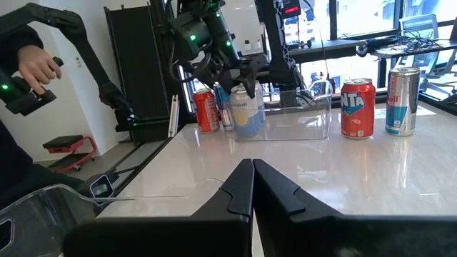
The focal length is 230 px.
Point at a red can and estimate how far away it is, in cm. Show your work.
Position in the image: (358, 90)
Opposite edges: (358, 79), (358, 138)
Size in pixels = 138 - 79 = 59 px
Actual size ≈ 12.5 cm
Depth = focal length * actual size / size in pixels = 230 * 12.5 / 59 = 48.7 cm
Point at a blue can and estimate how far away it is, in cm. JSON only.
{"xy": [227, 124], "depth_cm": 68.3}
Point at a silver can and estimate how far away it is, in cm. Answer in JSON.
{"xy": [259, 92], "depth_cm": 57.5}
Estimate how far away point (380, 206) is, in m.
0.317
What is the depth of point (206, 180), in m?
0.453
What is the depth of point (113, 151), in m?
2.929
